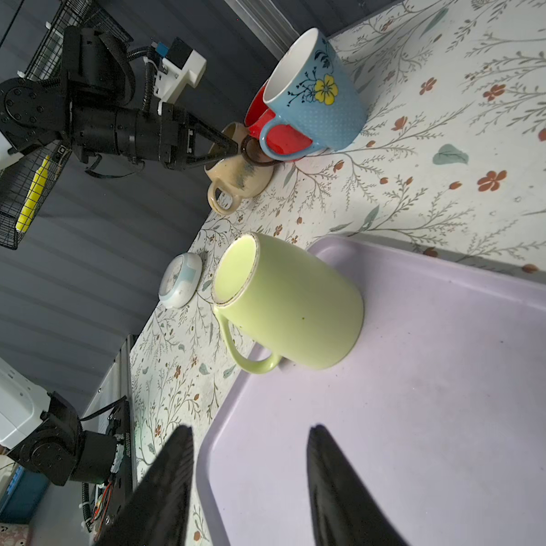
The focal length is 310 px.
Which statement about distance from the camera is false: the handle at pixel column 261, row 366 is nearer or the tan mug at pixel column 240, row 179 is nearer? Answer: The tan mug is nearer
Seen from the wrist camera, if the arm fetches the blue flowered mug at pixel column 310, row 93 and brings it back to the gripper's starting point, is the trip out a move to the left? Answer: No
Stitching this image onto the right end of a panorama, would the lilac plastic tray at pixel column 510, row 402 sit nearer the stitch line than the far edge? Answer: No
